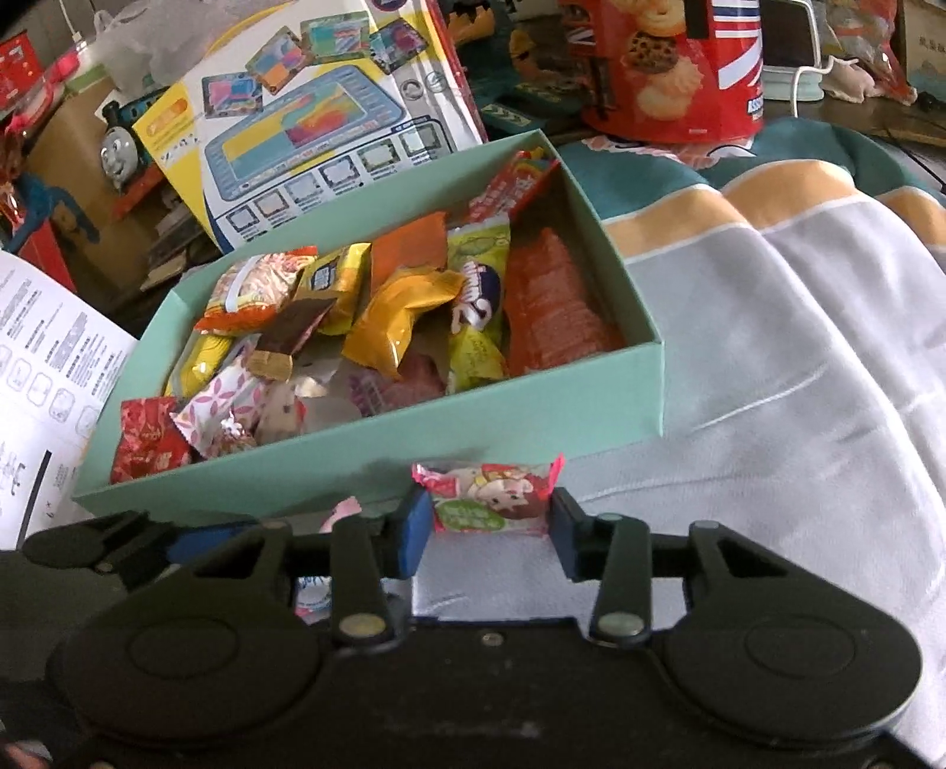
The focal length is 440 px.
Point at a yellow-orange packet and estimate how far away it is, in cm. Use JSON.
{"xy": [379, 340], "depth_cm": 22.1}
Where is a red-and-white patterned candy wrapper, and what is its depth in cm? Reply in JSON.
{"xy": [152, 447], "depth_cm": 26.4}
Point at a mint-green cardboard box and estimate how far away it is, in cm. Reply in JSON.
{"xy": [606, 401], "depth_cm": 15.5}
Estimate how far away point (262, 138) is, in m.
0.31
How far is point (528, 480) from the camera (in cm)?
13.3
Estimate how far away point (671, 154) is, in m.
0.31
